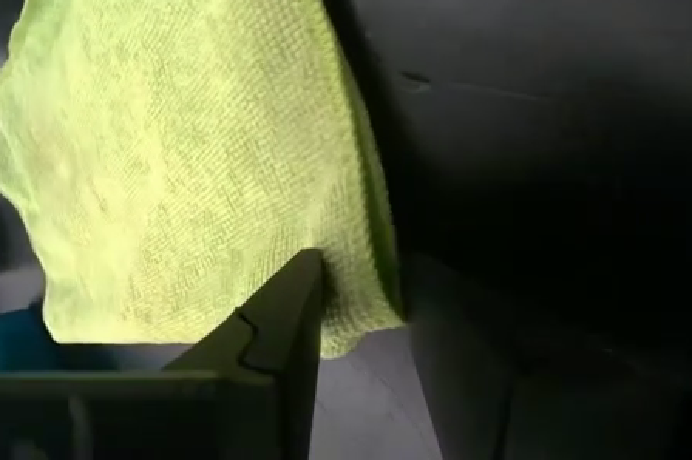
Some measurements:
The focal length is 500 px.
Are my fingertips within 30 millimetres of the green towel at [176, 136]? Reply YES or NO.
NO

